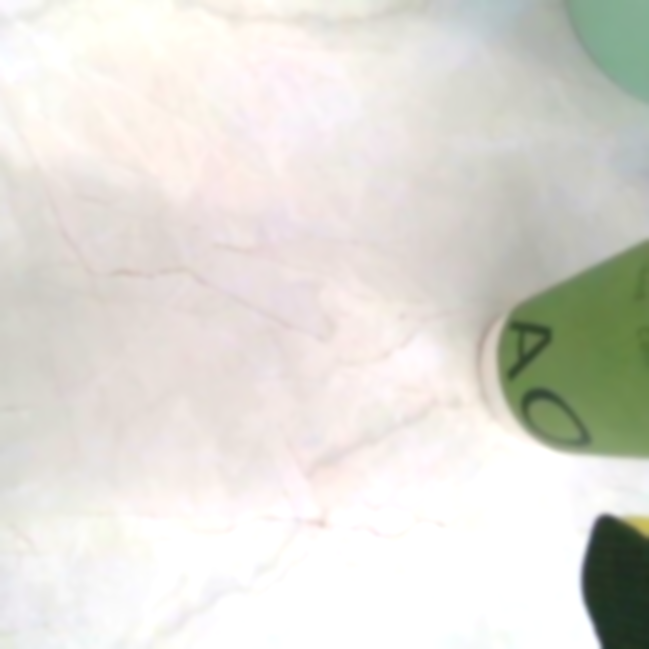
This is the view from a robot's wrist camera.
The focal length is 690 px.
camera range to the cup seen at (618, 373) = 21.5 cm
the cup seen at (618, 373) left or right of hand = right
